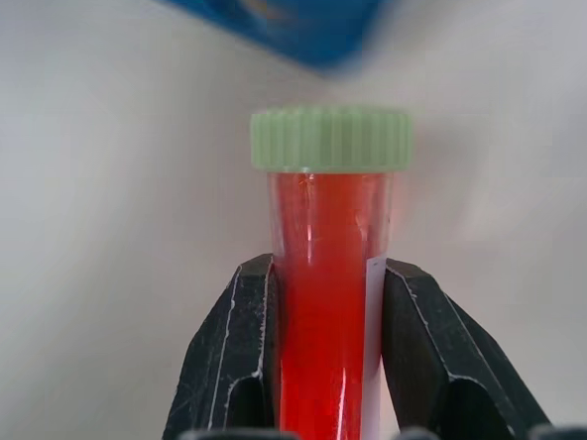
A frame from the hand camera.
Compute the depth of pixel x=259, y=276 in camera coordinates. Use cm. ~8.0 cm.
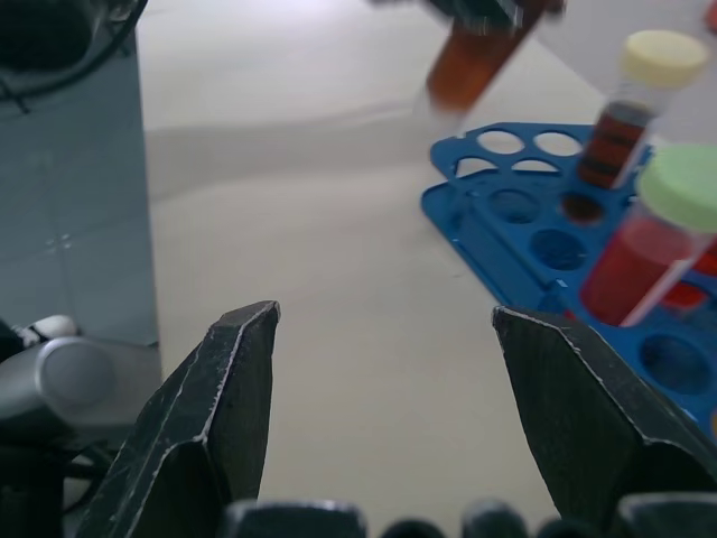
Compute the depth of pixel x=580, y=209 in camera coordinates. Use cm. ~24.2 cm.
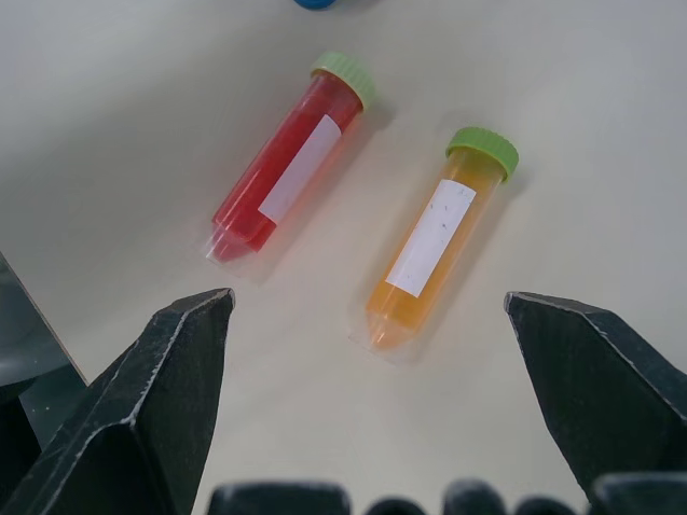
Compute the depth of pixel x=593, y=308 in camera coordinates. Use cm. ~7.9 cm.
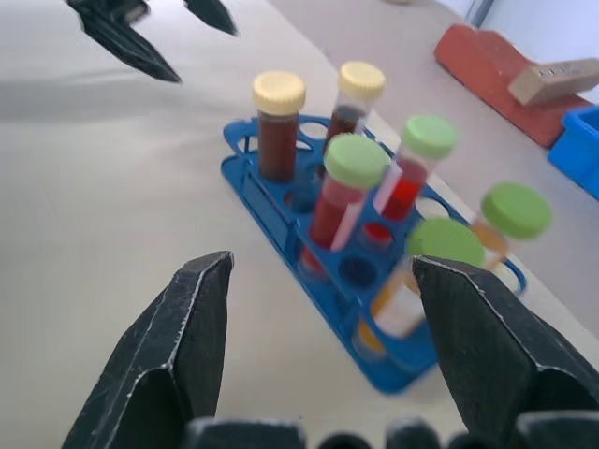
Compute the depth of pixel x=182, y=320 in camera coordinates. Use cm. ~6.5 cm.
